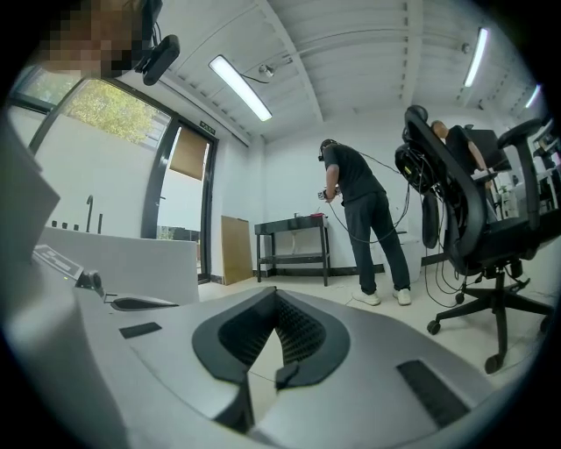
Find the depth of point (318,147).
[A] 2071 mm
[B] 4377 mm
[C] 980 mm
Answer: A
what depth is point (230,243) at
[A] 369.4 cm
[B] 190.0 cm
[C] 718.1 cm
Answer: B
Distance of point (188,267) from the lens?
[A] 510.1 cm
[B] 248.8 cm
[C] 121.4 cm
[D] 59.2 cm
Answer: D
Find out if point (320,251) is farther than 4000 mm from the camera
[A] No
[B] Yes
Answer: A
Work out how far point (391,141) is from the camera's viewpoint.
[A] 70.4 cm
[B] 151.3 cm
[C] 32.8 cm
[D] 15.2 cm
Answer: B
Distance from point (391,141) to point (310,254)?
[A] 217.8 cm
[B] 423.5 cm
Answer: A
